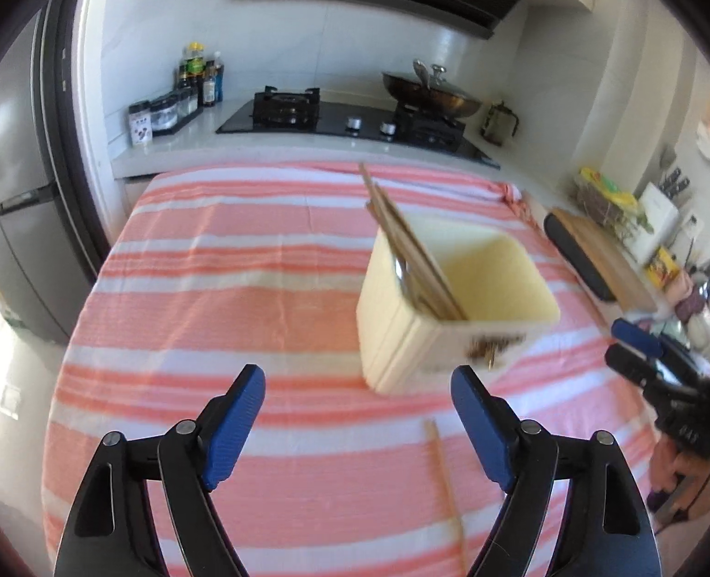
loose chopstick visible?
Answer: Yes
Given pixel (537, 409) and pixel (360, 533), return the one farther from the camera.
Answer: pixel (537, 409)
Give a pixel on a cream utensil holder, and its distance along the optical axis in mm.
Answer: (497, 288), 278 mm
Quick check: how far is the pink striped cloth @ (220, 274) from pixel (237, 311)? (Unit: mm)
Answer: 64
